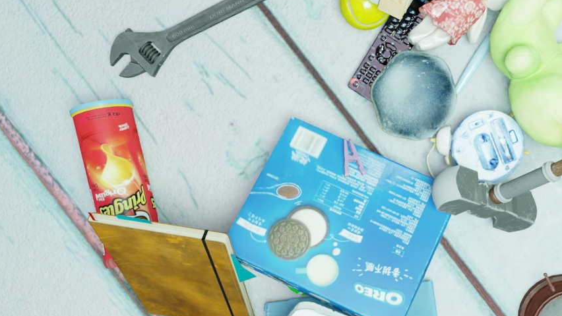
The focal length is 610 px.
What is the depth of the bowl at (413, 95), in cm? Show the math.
Edges: (413, 50), (413, 140)
True size across the view: about 11.3 cm
Size in pixels = 140 - 50 = 90 px
Distance = focal length * true size / size in pixels = 610 * 11.3 / 90 = 76.6 cm
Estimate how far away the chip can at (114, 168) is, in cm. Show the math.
Edges: (99, 100), (126, 219)
True size across the view: about 16.4 cm
Size in pixels = sqrt((126 - 99)^2 + (219 - 100)^2) = 122 px
Distance = focal length * true size / size in pixels = 610 * 16.4 / 122 = 82.0 cm
